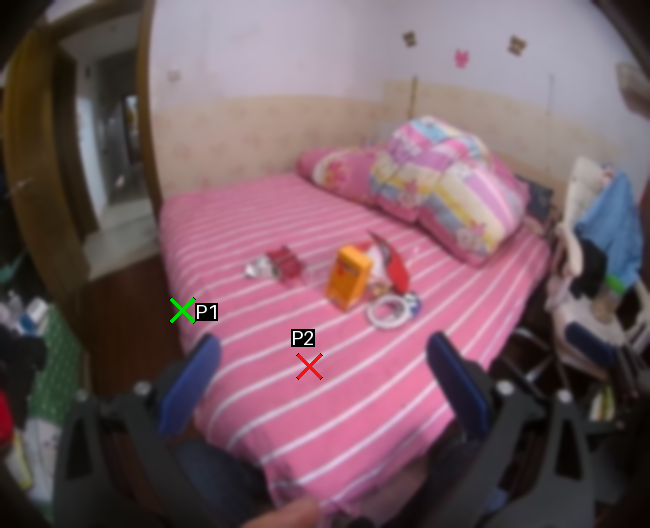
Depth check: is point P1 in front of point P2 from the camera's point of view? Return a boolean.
False

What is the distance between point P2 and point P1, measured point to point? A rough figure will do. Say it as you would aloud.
Four hundred twenty-nine millimetres

